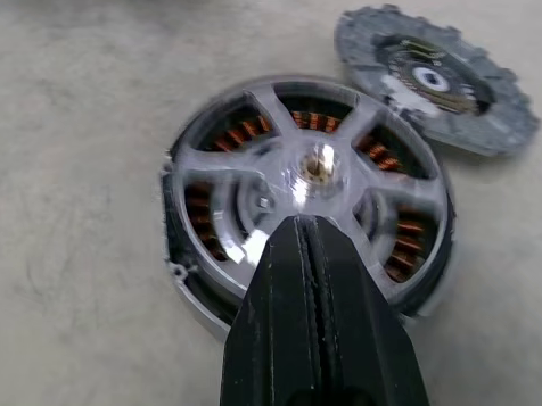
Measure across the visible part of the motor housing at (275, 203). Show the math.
Real span: about 8.2 cm
Opposite edges: (164, 215), (450, 186)
Span in the image = sqrt((450 - 164)^2 + (215 - 186)^2) = 287 px
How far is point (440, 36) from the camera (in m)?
0.190
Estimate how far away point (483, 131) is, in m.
0.154
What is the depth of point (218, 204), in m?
0.113
